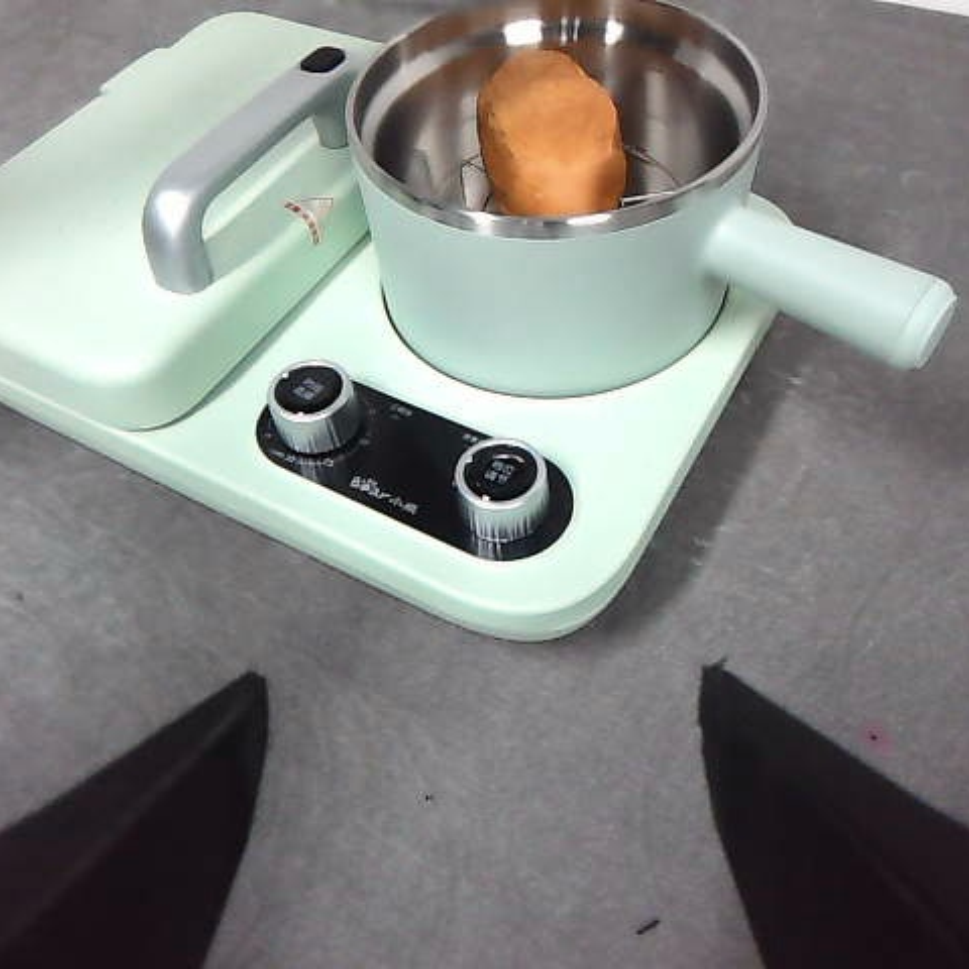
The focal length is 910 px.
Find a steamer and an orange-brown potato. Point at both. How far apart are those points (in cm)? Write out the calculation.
Steamer: pixel (554, 303), depth: about 32.8 cm
Orange-brown potato: pixel (554, 132), depth: about 33.8 cm
Difference in the image plane: about 6.5 cm
Depth difference = 33.8 - 32.8 = 1.0 cm
Straight-line distance = sqrt(difference in the image plane^2 + depth difference^2) = sqrt(6.5^2 + 1.0^2) = 6.6 cm
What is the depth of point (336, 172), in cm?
41.6
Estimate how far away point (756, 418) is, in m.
0.43
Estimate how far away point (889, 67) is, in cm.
59.9
